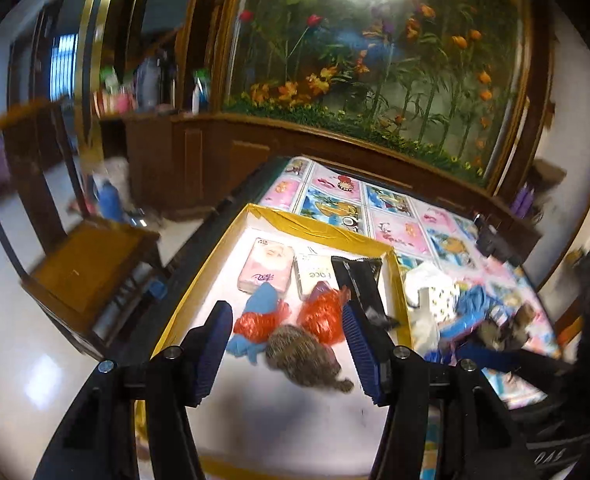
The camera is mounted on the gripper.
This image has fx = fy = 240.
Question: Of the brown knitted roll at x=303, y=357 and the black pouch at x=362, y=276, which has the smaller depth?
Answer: The brown knitted roll is in front.

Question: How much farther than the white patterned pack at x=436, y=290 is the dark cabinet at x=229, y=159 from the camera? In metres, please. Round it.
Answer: About 1.09 metres.

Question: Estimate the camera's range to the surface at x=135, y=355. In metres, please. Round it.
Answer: Depth: 0.18 metres.

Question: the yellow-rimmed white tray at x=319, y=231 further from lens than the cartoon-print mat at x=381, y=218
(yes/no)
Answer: no

